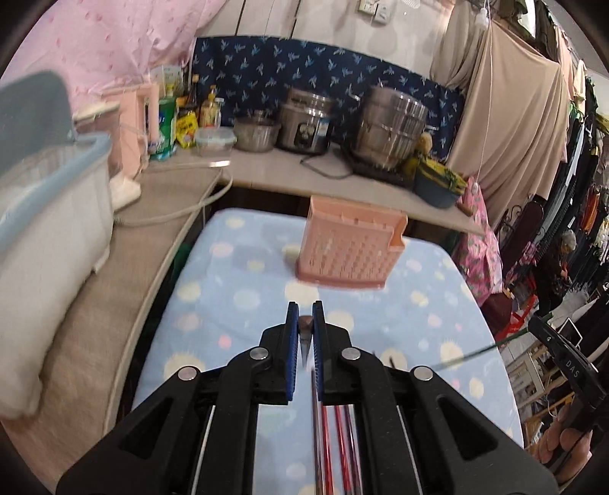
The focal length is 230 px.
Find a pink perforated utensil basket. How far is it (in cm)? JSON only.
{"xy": [352, 246], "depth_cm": 38.2}
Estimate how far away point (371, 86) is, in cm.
72.3
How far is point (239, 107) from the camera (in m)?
1.01
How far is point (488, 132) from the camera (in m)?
0.88
